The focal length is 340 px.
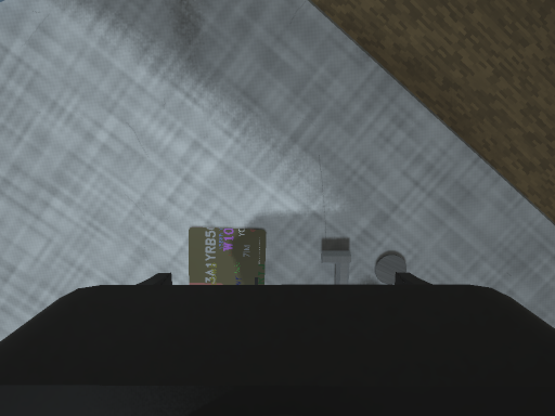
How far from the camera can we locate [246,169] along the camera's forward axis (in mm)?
231

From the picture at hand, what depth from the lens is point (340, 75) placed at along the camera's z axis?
0.720 ft

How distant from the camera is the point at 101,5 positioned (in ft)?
0.68

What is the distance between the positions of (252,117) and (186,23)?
0.224 feet

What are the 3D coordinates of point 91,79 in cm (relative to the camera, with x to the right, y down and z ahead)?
(-11.7, -8.1, 21.6)

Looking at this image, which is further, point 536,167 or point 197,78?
point 536,167

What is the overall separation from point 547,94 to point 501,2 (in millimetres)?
329

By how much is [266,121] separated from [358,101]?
0.201ft

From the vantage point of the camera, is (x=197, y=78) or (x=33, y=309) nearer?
(x=197, y=78)

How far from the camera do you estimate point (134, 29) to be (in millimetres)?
211

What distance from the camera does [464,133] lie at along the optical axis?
113.0 cm

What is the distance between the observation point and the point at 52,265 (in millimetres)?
242

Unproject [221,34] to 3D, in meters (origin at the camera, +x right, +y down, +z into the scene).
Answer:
(-0.035, -0.108, 0.212)

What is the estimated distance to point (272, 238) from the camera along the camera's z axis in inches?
9.51

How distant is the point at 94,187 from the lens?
0.757 feet

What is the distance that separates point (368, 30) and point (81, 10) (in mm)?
1028
